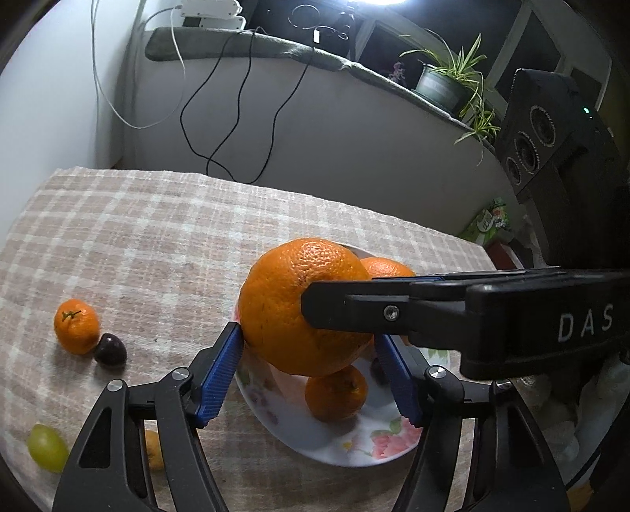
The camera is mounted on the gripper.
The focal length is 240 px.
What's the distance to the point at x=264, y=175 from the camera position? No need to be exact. 567 millimetres
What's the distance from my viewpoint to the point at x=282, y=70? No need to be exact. 362 millimetres
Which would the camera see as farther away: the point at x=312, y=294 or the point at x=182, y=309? the point at x=182, y=309
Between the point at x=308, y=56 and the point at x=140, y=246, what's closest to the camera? the point at x=140, y=246
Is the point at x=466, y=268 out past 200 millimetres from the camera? yes
